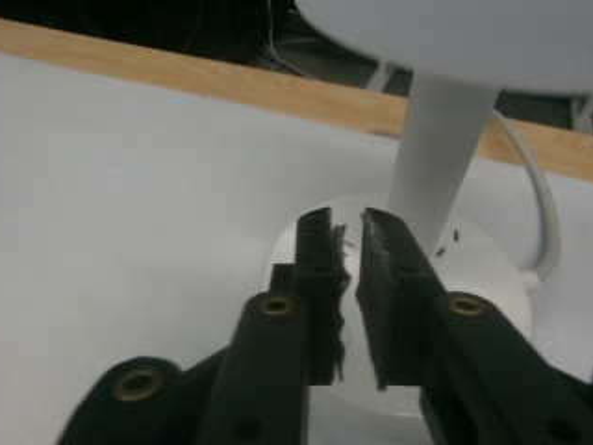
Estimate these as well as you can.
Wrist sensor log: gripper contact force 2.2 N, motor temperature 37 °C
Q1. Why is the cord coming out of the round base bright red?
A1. It isn't red; the cord is white.

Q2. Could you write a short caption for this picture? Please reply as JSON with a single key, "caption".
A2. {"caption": "A dark gripper reaches toward the round base of a white fixture on a pale tabletop."}

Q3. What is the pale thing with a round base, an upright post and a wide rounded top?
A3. It looks like a white desk lamp standing on the table.

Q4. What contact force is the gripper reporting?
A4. 2.2 N

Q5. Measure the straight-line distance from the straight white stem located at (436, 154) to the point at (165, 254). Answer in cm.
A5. The distance of the straight white stem located at (436, 154) from the point at (165, 254) is about 15.8 cm.

